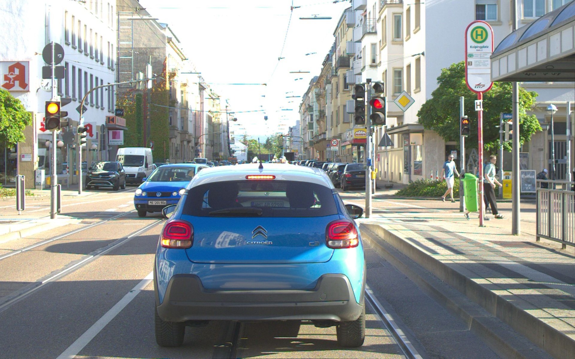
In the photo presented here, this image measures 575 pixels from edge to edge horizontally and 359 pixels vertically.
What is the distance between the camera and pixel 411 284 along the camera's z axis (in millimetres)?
12671

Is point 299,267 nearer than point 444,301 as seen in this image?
Yes

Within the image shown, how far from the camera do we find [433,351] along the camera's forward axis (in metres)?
8.41

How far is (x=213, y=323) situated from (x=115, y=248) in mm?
10652

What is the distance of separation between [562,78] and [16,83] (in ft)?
142

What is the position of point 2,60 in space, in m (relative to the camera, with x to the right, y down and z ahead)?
(-14.65, -5.92, 53.03)

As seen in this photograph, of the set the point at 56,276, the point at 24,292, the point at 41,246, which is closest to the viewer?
the point at 24,292

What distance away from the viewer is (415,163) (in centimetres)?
6045

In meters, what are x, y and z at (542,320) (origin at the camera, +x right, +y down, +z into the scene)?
(1.94, 1.09, 7.73)

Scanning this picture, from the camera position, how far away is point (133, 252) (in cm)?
1716

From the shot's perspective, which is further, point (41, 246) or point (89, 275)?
point (41, 246)

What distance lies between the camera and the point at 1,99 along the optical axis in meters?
43.8

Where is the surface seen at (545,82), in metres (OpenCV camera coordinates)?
(3.21, -1.14, 12.64)

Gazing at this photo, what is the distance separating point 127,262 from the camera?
15.5m

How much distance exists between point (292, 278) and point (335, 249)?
0.40 meters

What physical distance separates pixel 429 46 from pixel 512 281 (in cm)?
4546

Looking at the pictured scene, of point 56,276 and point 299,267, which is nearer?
point 299,267

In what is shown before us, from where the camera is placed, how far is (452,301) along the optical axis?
34.1ft

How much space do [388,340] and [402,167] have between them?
57.9m

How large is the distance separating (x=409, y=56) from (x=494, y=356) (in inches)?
2121

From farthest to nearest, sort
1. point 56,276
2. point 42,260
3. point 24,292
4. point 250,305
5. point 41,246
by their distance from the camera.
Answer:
point 41,246 > point 42,260 > point 56,276 > point 24,292 > point 250,305

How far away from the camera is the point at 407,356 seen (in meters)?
8.18

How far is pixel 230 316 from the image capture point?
777cm
